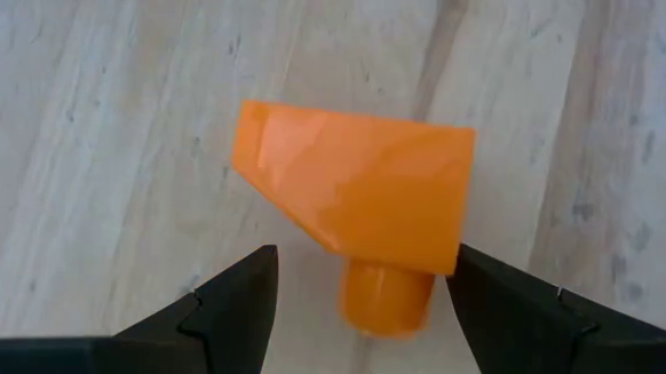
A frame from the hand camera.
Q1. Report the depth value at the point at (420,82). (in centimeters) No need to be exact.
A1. about 13 centimeters

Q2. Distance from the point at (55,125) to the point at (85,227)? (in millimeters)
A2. about 43 millimeters

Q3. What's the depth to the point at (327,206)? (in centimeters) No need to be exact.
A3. about 10 centimeters

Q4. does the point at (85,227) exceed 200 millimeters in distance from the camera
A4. nope

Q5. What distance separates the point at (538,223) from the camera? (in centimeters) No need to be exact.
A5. about 12 centimeters

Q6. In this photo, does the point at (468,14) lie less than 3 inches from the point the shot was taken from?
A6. nope

